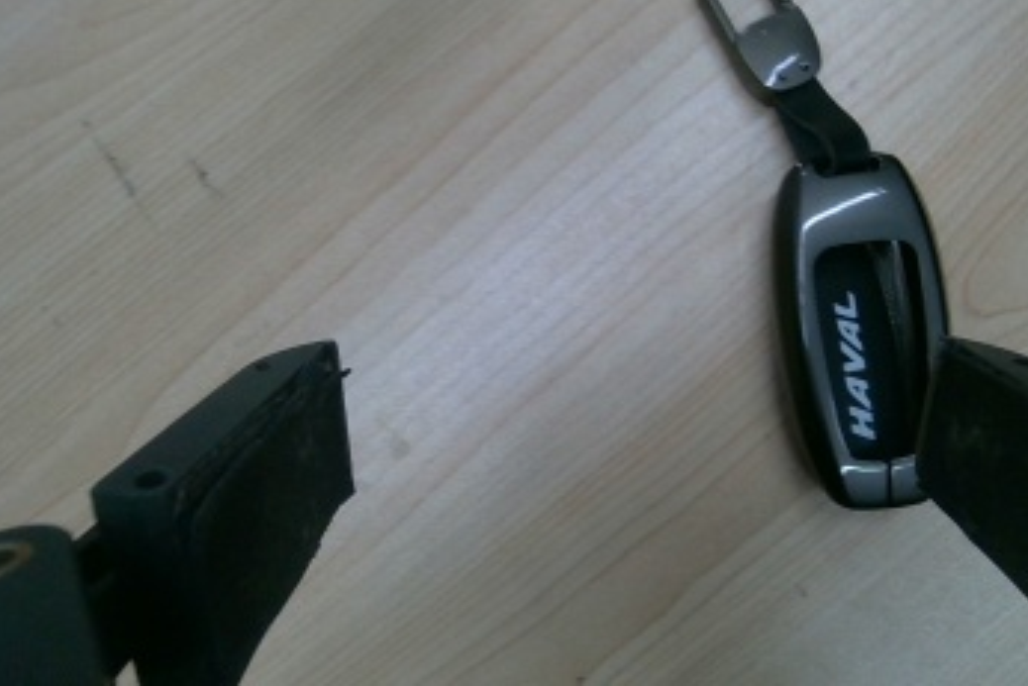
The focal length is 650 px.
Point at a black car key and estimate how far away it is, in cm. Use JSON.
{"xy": [860, 295], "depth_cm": 16.4}
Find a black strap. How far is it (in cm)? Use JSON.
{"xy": [824, 132], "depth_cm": 16.0}
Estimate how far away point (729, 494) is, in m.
0.174
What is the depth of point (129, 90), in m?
0.195
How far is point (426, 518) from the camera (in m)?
0.182
